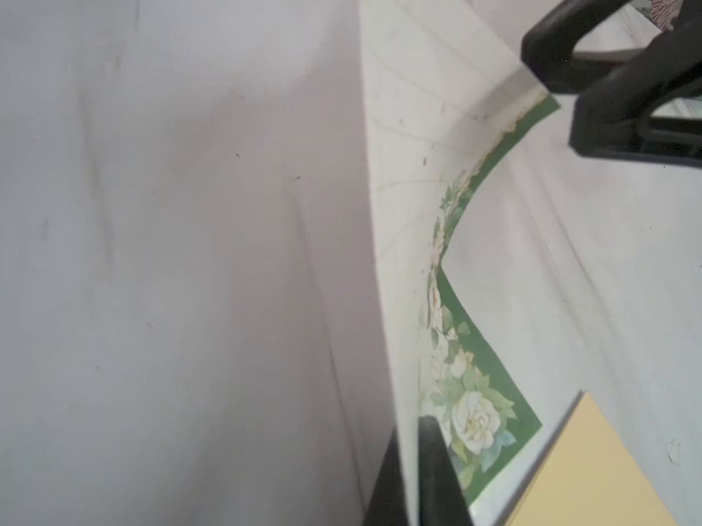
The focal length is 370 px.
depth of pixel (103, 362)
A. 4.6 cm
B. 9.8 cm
B

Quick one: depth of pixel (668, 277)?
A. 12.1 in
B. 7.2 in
B

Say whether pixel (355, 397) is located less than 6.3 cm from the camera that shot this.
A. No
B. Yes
A

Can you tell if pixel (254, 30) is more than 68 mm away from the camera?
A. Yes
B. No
A

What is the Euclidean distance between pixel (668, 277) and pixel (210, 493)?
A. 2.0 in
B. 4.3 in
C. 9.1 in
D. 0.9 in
C

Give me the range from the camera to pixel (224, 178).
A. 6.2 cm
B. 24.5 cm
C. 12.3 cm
C

